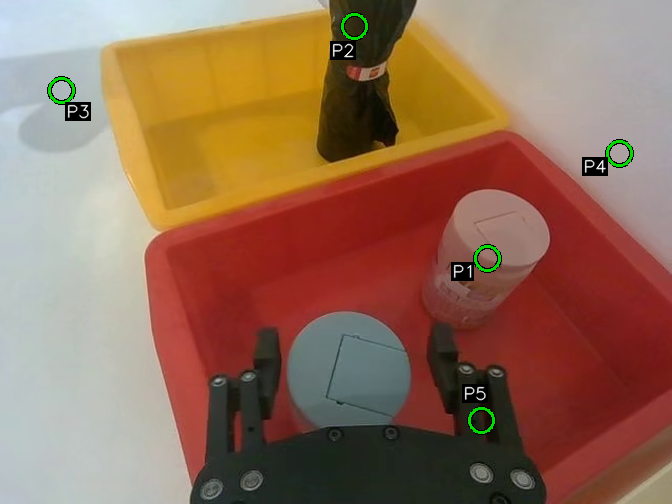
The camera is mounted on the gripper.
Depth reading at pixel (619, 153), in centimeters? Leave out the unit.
23

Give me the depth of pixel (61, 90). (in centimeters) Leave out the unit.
36

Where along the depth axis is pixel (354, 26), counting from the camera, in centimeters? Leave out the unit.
23

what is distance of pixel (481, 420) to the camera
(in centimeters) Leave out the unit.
13

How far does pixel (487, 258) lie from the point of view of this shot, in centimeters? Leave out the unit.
19

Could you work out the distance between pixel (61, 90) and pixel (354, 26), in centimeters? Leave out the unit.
28

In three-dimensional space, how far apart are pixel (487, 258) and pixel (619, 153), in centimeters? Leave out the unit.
11

